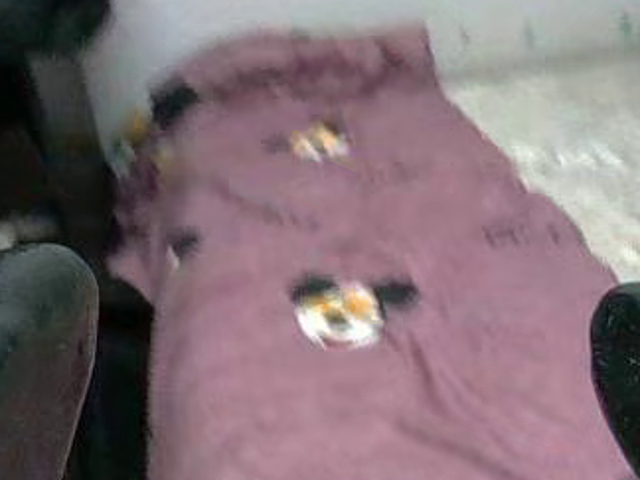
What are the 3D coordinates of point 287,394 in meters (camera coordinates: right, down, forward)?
(-0.030, 0.135, 0.703)

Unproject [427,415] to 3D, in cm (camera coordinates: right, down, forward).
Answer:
(8.6, 14.2, 65.1)

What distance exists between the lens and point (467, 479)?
0.58 metres

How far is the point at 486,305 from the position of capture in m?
0.78

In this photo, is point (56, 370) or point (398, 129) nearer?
point (56, 370)

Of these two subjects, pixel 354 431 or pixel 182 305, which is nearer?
pixel 354 431

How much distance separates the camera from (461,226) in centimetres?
92.2

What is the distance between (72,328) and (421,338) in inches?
26.47

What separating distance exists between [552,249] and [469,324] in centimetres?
16.3

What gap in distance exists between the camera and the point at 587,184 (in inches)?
40.92

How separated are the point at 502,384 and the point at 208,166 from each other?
0.62 m

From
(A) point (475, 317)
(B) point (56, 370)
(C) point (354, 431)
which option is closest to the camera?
(B) point (56, 370)

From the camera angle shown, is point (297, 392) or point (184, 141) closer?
point (297, 392)

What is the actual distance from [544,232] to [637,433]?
826mm

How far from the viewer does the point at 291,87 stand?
4.426 ft

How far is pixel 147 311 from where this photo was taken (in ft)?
3.60

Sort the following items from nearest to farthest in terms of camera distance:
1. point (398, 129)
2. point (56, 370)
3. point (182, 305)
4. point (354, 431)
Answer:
1. point (56, 370)
2. point (354, 431)
3. point (182, 305)
4. point (398, 129)

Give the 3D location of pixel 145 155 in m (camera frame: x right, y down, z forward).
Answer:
(-0.295, -0.142, 1.338)

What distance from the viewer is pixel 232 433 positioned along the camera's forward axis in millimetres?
669

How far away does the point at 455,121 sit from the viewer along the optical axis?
121.3 cm

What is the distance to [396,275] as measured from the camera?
851 millimetres

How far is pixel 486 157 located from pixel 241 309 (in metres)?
0.43

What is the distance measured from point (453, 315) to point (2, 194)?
631 mm
